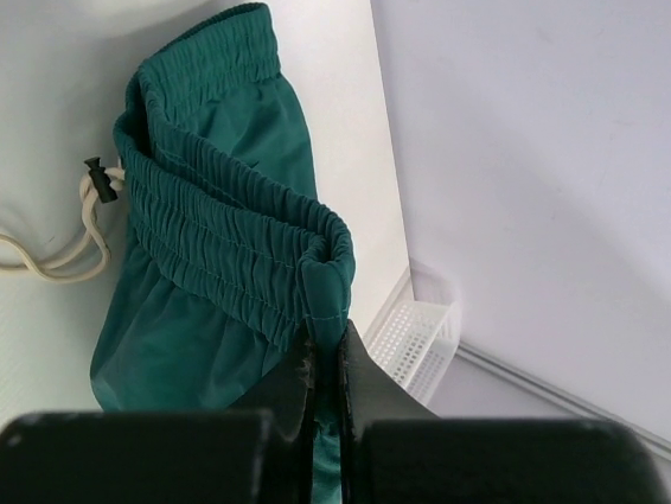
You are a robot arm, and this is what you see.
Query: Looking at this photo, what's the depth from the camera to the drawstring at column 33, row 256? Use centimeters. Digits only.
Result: 28.5
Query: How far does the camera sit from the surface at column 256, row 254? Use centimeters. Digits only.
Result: 17.8
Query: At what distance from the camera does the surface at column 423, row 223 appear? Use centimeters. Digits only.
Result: 75.8
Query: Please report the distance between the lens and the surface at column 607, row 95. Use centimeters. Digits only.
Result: 41.9
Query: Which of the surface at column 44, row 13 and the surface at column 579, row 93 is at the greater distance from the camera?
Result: surface at column 579, row 93
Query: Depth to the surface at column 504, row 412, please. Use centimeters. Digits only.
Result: 3.5
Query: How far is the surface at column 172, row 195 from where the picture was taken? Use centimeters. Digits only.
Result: 22.5
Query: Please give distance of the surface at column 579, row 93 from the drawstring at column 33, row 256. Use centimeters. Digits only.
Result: 46.2
